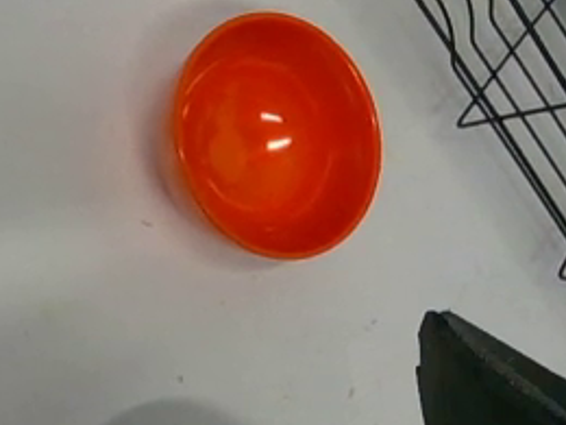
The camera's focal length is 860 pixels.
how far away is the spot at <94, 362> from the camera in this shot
about 38.0cm

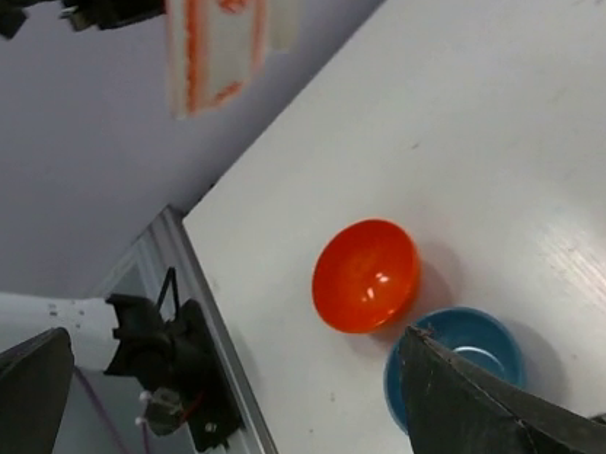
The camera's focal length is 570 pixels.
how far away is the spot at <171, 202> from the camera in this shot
about 88.8cm

